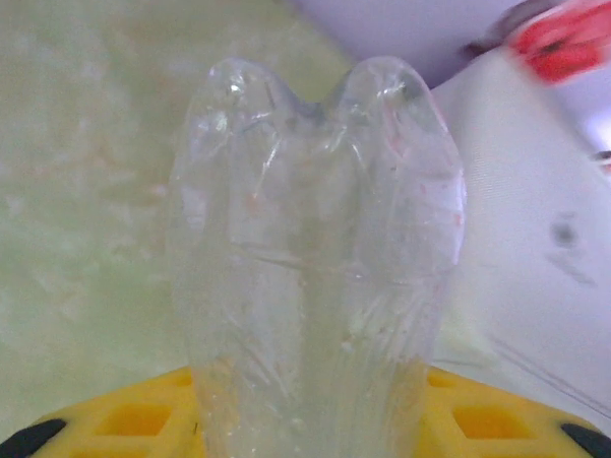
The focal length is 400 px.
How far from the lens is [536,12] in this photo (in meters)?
0.288

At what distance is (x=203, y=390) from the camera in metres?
0.075

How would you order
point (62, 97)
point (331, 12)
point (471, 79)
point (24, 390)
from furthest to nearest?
point (331, 12) > point (471, 79) > point (62, 97) > point (24, 390)

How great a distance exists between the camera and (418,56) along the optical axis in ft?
1.111

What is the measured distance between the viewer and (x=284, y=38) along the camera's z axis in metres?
0.299

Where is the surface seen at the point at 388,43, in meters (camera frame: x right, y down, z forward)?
(0.070, -0.156, 0.336)

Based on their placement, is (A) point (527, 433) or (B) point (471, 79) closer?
(A) point (527, 433)

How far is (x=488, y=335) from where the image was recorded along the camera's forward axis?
8.30 inches

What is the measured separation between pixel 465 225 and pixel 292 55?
179 millimetres

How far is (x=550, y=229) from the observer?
280 mm

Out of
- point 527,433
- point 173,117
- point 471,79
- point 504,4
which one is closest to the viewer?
point 527,433

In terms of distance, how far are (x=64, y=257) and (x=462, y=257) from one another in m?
0.199

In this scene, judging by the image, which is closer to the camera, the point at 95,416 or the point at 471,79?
the point at 95,416

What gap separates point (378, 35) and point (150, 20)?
0.603 feet

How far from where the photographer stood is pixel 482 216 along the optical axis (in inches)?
9.14

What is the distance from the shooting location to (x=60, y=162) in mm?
193

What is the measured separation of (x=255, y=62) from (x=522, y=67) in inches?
7.97

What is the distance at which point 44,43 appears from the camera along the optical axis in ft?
0.660

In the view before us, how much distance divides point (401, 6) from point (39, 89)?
0.256 meters

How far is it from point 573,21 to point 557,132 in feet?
0.263

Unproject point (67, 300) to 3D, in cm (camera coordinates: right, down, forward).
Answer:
(-11.0, 3.3, 18.2)

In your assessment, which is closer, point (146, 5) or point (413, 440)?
point (413, 440)

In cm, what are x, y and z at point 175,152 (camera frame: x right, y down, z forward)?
(-7.5, -4.4, 22.9)
